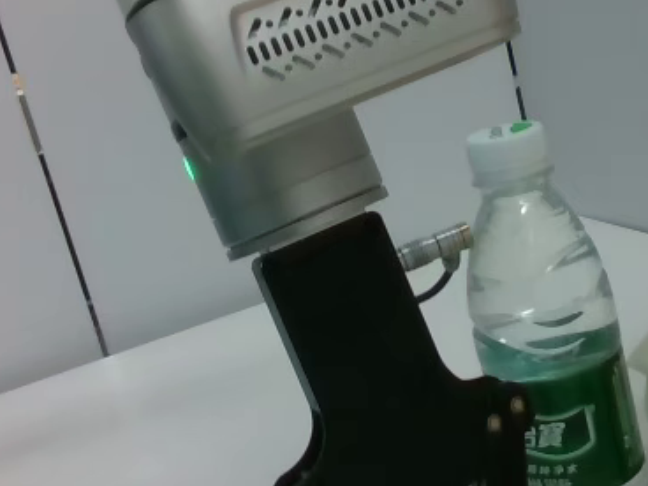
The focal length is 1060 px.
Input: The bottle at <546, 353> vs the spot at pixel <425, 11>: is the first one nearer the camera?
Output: No
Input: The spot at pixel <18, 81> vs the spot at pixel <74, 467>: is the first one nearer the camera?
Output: No
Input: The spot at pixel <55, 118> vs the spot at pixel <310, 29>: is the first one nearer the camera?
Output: No
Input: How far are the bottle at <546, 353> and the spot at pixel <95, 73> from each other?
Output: 21 inches
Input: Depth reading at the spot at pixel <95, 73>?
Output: 33 inches
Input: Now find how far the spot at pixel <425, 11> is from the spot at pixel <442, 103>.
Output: 25 inches
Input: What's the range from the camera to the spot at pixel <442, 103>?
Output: 37 inches
